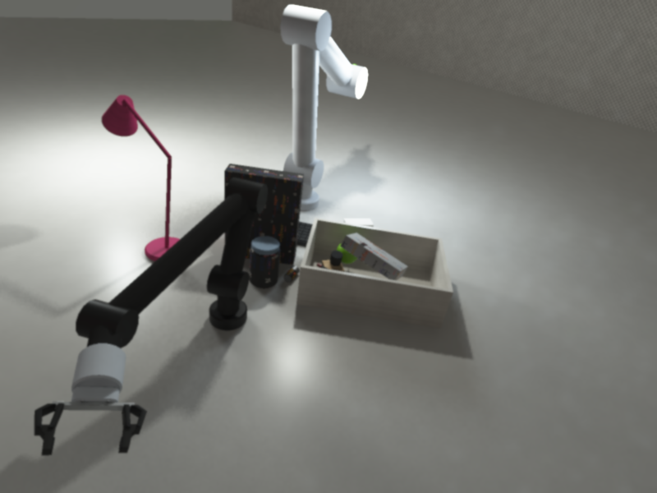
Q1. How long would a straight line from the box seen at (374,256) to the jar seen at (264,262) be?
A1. Roughly 28 centimetres.

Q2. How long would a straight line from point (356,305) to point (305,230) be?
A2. Roughly 40 centimetres.

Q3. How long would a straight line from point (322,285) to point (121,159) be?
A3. Roughly 113 centimetres.

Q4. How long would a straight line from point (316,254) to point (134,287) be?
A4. Roughly 64 centimetres.

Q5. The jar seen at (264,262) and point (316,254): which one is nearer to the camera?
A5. The closer one is the jar seen at (264,262).

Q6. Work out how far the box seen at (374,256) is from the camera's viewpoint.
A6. I'd say 113 centimetres.

